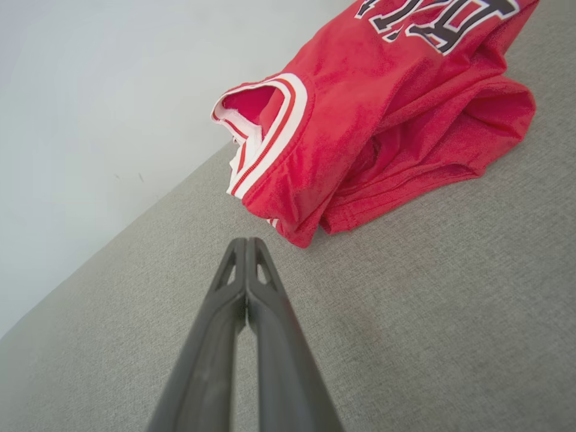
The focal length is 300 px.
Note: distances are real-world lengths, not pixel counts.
straight-line distance the point at column 77, row 33 to the point at column 569, row 153 - 605 mm
estimated depth of the point at column 569, row 153 - 167 mm
deeper object, the point at column 71, row 203 vs the point at column 77, row 33 - The point at column 71, row 203
the point at column 476, row 343 depth from viewpoint - 141 mm
the point at column 470, row 305 depth (from camera) - 149 mm
Euclidean distance the point at column 470, row 305 to the point at column 476, row 343 - 17 mm
the point at column 506, row 143 vs the point at column 563, row 343 nearer camera - The point at column 563, row 343
the point at column 563, row 343 to the point at column 71, row 203 dist - 720 mm
